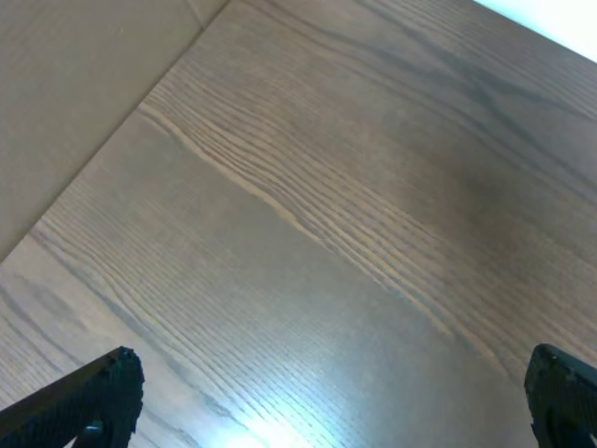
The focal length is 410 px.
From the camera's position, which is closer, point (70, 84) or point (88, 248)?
point (70, 84)

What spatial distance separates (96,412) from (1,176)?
0.445 metres

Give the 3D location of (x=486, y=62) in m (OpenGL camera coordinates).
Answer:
(0.221, 0.189, -0.458)

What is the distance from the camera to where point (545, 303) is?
386mm

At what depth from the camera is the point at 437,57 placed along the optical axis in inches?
18.48

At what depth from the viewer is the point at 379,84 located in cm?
47.2

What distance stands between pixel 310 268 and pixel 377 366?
0.120 metres

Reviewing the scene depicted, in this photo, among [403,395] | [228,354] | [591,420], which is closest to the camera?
[591,420]

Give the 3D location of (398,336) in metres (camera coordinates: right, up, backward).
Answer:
(0.101, -0.113, -0.401)

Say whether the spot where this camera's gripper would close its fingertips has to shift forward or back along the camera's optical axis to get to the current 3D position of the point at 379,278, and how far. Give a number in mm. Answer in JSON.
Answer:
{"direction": "forward", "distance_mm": 323}

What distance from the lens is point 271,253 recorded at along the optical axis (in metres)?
0.442

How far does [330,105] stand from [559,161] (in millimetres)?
261

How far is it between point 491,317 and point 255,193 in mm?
283

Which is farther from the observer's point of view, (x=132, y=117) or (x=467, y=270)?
(x=132, y=117)

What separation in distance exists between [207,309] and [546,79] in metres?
0.460

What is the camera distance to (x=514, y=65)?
45.2 centimetres

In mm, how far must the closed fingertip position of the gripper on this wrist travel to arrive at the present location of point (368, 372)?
329

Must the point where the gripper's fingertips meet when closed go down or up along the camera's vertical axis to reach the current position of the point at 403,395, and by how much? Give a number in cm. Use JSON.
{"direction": "down", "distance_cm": 13.3}

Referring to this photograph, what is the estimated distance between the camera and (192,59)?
0.520m

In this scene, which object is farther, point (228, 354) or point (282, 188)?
point (282, 188)

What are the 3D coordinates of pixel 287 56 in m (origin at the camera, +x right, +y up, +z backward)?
(-0.012, 0.207, -0.500)

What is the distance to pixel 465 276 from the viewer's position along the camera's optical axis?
40.4 cm

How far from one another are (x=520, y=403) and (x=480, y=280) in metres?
0.121

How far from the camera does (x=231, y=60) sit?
1.675ft

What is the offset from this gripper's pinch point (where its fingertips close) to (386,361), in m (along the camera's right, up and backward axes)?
(0.082, -0.103, -0.302)

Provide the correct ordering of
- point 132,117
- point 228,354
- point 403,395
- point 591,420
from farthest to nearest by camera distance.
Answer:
point 132,117, point 228,354, point 403,395, point 591,420

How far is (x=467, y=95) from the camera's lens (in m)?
0.452
